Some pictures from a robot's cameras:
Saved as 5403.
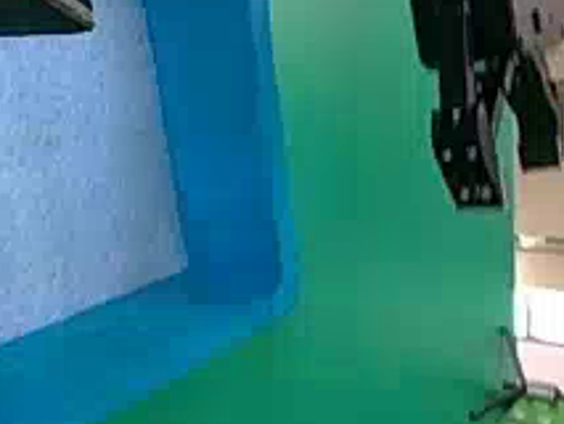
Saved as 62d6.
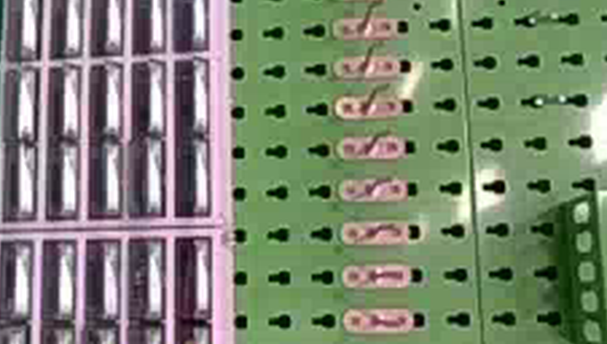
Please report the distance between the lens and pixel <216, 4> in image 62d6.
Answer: Pixel <216, 4> in image 62d6 appears at a camera distance of 60.9 cm.
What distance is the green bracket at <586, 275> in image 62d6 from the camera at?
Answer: From where the picture was taken, the green bracket at <586, 275> in image 62d6 is about 64.4 cm away.
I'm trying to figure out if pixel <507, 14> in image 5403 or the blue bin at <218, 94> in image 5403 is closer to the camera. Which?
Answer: Comparing pixel <507, 14> in image 5403 with the blue bin at <218, 94> in image 5403, the nearer to the camera is pixel <507, 14> in image 5403.
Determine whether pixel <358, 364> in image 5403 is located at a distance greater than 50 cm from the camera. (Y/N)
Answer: Y
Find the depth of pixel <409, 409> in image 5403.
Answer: Seen from the camera, pixel <409, 409> in image 5403 lies at a depth of 75.4 cm.
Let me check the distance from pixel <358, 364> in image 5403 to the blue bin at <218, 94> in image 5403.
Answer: distance from pixel <358, 364> in image 5403 to the blue bin at <218, 94> in image 5403 is roughly 39.4 cm
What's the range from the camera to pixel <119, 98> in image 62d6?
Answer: The range from the camera to pixel <119, 98> in image 62d6 is 54.5 cm.
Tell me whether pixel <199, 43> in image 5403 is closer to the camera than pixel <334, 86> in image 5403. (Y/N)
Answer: Y
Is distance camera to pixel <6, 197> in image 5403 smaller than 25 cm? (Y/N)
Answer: N
